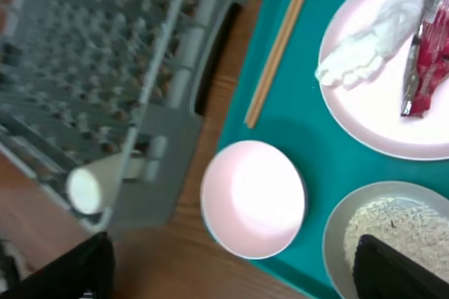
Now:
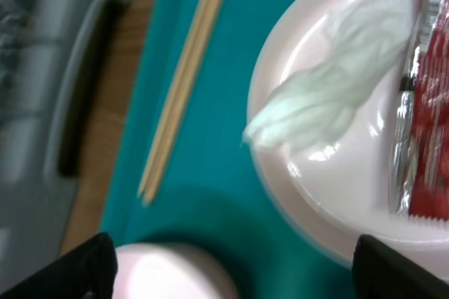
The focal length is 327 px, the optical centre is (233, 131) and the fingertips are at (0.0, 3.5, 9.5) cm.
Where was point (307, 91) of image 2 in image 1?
[353, 45]
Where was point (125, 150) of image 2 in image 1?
[237, 94]
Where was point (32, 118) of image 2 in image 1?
[186, 72]
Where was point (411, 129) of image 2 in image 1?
[416, 66]
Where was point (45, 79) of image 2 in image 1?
[196, 49]
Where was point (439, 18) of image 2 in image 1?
[442, 2]
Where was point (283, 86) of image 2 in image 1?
[339, 44]
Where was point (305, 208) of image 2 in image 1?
[351, 123]
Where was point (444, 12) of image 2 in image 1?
out of view
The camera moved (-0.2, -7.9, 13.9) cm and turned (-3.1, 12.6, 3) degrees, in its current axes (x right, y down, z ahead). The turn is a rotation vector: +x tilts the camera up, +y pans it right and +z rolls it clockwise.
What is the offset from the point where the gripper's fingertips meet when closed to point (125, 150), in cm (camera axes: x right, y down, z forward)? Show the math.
Match in image 1: (237, 94)
Lens distortion: small
Without the rotation = (237, 94) rotated by (3.1, -12.6, -3) degrees = (161, 77)
Disparity in y = 77 − 150 = -73 px
Pixels from centre = 77 − 131 = -54 px
Depth = (focal length × move down − pixels from centre × move ahead) ÷ disparity = (327 × (-7.9) − (-54) × 13.9) ÷ (-73) = (-2583.3 − (-750.6)) ÷ (-73) = -1832.7 ÷ (-73) = 25.1 cm
Right of the camera = (x − centre x) × depth ÷ focal length = (125 − 233) × 25.1 ÷ 327 = -8.3 cm
Down from the camera = (y − centre y) × depth ÷ focal length = (150 − 131) × 25.1 ÷ 327 = 1.5 cm
Offset = (right, down, depth) − fingertips = (-8.3, 1.5, 25.1) − (0.0, 3.5, 9.5) = (-8.3, -2.0, 15.6) cm
Between the fingers? no
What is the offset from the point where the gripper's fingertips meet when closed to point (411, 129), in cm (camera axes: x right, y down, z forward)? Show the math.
Match in image 1: (416, 66)
Lens distortion: small
Without the rotation = (416, 66) rotated by (3.1, -12.6, -3) degrees = (329, 47)
Disparity in x = 329 − 411 = -82 px
Pixels from centre = 329 − 233 = 96 px
Depth = (focal length × move right − pixels from centre × move ahead) ÷ disparity = (327 × (-0.2) − 96 × 13.9) ÷ (-82) = (-65.4 − 1334.4) ÷ (-82) = -1399.8 ÷ (-82) = 17.1 cm
Right of the camera = (x − centre x) × depth ÷ focal length = (411 − 233) × 17.1 ÷ 327 = 9.3 cm
Down from the camera = (y − centre y) × depth ÷ focal length = (129 − 131) × 17.1 ÷ 327 = -0.1 cm
Offset = (right, down, depth) − fingertips = (9.3, -0.1, 17.1) − (0.0, 3.5, 9.5) = (9.3, -3.6, 7.6) cm
Between the fingers? no
